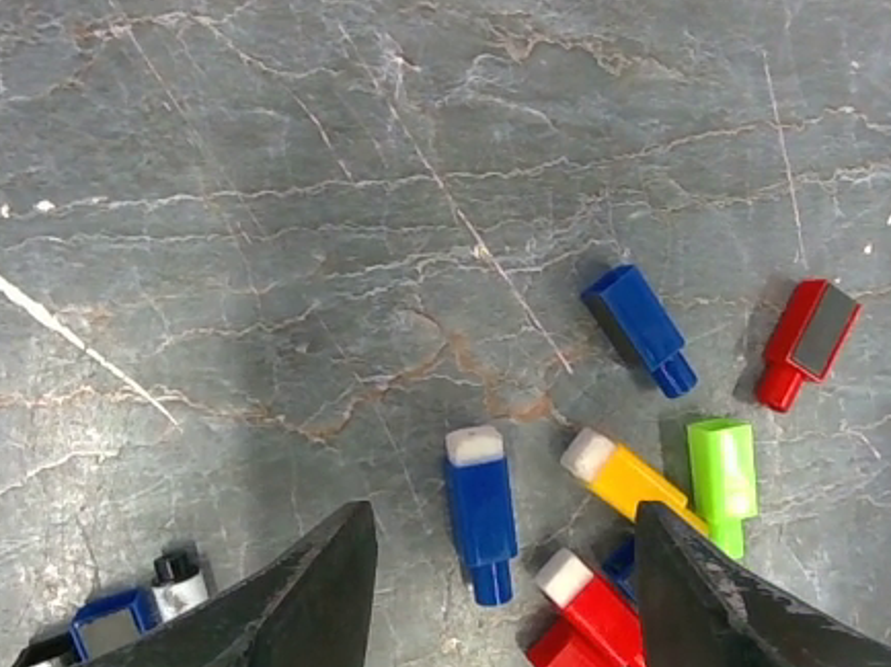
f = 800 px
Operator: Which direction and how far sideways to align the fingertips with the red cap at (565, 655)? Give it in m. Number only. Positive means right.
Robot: 0.014
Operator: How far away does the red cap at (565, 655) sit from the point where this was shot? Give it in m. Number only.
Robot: 0.189
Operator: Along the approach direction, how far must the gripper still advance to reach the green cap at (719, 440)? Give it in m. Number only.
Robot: 0.039
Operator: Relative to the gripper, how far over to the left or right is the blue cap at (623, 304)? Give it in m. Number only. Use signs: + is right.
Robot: 0.027
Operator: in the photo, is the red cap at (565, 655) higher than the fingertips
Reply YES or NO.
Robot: NO
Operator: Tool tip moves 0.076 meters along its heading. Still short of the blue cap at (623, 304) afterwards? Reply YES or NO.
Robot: NO
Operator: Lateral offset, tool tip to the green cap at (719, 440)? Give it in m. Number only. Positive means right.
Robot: 0.052
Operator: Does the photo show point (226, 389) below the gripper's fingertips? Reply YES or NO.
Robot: NO
